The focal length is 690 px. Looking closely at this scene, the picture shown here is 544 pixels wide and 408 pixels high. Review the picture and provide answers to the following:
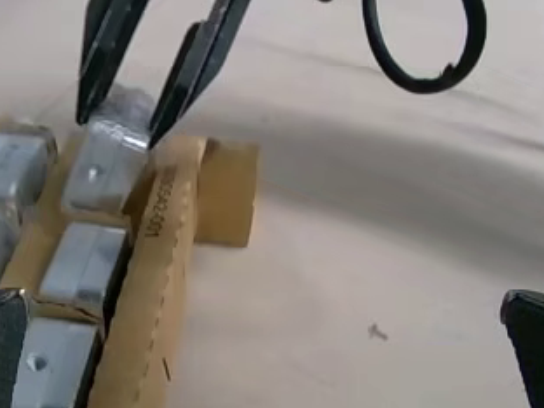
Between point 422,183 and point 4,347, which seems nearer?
point 4,347

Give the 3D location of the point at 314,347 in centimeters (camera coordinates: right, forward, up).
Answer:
(1.6, 26.4, -5.5)

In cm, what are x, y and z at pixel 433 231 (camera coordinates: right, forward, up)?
(7.2, 31.9, -1.3)

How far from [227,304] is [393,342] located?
6.6 centimetres

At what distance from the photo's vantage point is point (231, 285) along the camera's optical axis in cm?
28.5

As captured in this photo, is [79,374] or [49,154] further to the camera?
[49,154]

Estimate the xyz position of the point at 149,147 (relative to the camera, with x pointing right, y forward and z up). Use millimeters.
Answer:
(-47, 262, 21)

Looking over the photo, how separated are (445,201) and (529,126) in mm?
88

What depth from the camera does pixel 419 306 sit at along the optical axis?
0.284m

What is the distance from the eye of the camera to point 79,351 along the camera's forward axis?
19.8cm

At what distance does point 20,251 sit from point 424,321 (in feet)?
0.517

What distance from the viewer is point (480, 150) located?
14.52 inches

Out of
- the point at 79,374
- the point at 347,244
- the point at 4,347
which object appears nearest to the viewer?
the point at 4,347

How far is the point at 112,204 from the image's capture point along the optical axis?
24.5 cm

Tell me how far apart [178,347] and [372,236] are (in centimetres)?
10.4

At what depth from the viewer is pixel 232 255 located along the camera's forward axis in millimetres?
297

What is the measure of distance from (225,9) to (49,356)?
13.8cm

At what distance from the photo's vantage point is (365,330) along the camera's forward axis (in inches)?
10.72

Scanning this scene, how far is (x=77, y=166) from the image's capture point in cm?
25.7

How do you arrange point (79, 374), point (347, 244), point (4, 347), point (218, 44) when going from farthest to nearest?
point (347, 244) → point (218, 44) → point (79, 374) → point (4, 347)

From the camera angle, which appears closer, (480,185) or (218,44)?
(218,44)

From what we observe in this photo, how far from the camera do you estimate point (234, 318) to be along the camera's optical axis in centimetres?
27.2

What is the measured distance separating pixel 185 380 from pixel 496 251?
15.1 cm
